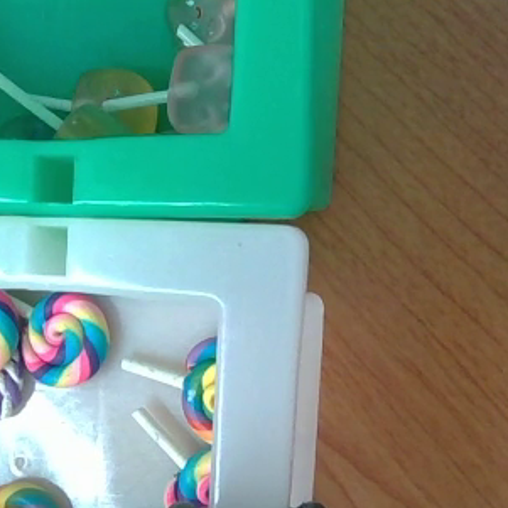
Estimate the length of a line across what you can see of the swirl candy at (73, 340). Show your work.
True size ≈ 2.2 cm
Edges: (24, 340), (108, 340)
Size in pixels = 108 - 24 = 84 px
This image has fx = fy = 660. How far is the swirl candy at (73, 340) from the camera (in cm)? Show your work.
Distance = focal length · true size / size in pixels = 660 · 2.2 / 84 = 17.3 cm
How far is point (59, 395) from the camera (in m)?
0.173
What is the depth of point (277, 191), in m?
0.081
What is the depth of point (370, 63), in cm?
15.4
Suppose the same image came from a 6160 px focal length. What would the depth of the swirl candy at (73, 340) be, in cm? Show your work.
Distance = focal length · true size / size in pixels = 6160 · 2.2 / 84 = 161.3 cm
